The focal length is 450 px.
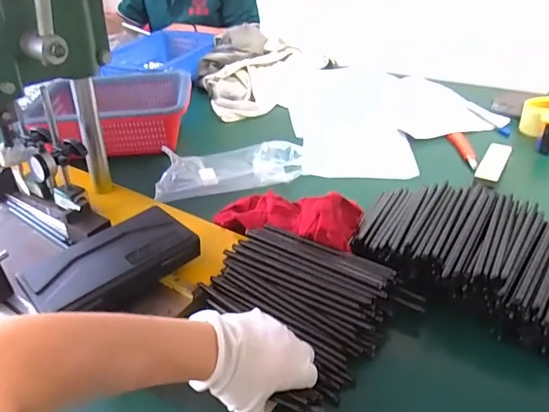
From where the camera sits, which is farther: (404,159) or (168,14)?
(168,14)

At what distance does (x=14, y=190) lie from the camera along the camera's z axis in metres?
0.688

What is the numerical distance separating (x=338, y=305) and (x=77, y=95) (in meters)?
0.459

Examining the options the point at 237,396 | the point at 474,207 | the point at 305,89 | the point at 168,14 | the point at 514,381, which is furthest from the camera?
the point at 168,14

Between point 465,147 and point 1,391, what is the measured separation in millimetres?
789

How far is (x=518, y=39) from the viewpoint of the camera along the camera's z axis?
125.7 cm

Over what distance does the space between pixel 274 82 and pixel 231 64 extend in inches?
4.37

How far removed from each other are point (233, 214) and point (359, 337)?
24.7 cm

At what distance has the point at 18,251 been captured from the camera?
0.587 metres

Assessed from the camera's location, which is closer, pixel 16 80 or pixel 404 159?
pixel 16 80

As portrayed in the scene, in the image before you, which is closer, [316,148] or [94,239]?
[94,239]

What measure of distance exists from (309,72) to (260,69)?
0.128 meters

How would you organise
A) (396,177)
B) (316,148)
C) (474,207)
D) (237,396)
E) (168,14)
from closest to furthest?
1. (237,396)
2. (474,207)
3. (396,177)
4. (316,148)
5. (168,14)

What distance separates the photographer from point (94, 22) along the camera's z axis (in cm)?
58.2

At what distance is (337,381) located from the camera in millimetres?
444

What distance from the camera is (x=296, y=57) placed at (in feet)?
3.678

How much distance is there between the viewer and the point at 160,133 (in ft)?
2.611

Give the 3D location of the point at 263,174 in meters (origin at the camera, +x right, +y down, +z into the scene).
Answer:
(-0.020, -0.052, 0.763)

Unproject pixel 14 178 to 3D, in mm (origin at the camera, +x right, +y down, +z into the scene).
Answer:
(-418, -45, 684)

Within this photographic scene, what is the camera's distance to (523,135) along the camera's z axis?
2.795 ft

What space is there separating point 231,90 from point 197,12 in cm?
45.4

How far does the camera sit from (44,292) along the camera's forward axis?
464 millimetres

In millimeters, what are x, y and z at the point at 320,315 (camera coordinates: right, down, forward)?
(48, 116, 484)
